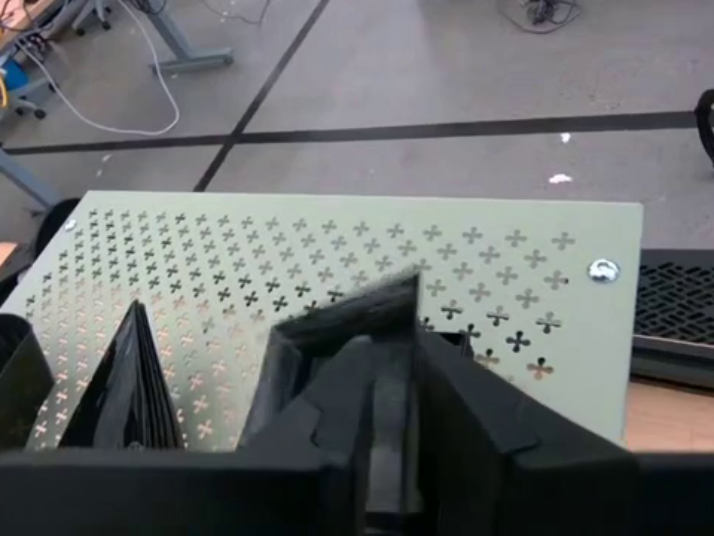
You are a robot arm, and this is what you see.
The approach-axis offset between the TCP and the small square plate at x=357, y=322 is 0.027 m.
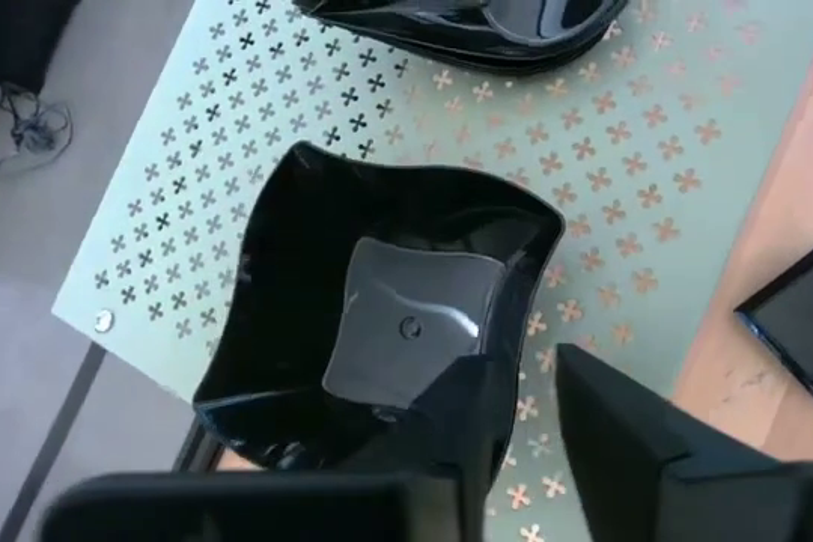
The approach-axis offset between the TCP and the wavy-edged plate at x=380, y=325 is 0.047 m.
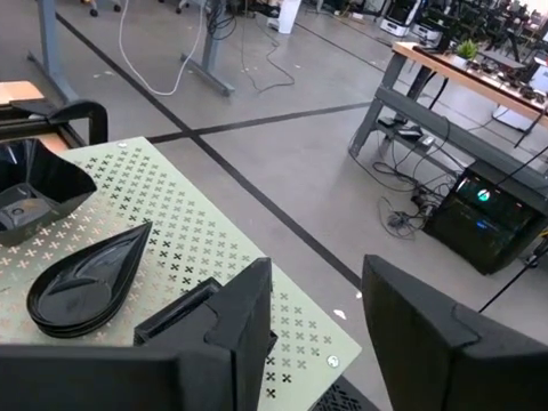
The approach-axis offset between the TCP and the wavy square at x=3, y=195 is 0.182 m.
